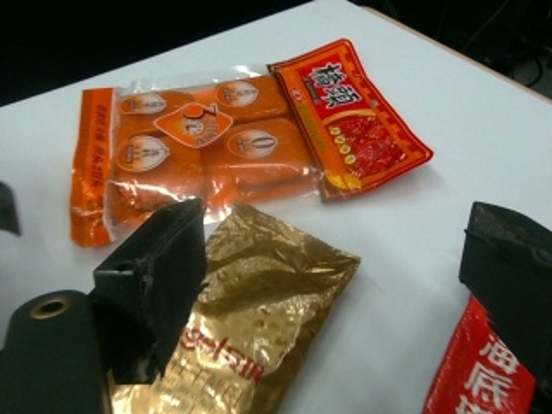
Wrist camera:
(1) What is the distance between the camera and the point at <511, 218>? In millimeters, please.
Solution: 83 millimeters
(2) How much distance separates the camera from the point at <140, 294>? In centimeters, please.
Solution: 7 centimeters
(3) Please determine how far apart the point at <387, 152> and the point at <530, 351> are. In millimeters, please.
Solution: 227 millimeters
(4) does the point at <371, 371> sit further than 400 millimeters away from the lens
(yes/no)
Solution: No
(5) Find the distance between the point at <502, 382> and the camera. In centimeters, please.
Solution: 17 centimeters
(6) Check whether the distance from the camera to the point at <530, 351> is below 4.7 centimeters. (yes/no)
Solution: No
